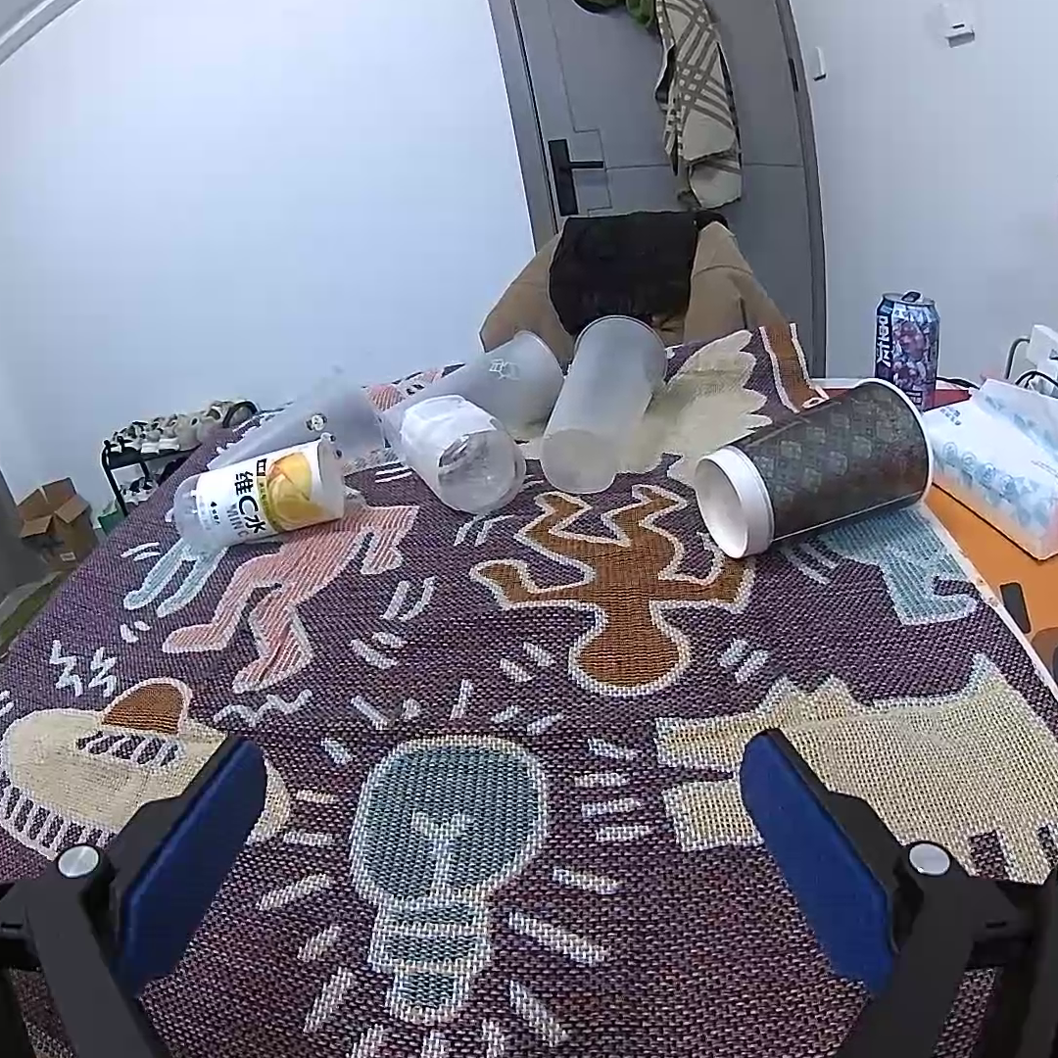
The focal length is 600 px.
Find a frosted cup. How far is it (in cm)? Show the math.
Pixel: (617, 366)
Opposite edges: (561, 390), (639, 419)
Size in the image = sqrt((639 - 561)^2 + (419 - 390)^2) = 83 px
Physical size ≈ 6.6 cm
Distance = focal length * physical size / size in the image = 600 * 6.6 / 83 = 47.7 cm
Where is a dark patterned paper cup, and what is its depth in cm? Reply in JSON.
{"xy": [856, 455], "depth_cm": 29.2}
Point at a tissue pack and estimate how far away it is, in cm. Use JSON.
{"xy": [1003, 451], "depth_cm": 29.5}
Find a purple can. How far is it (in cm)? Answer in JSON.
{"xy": [905, 317], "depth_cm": 42.0}
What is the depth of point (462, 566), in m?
0.375
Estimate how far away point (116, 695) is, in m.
0.320
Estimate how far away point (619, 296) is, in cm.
98.1
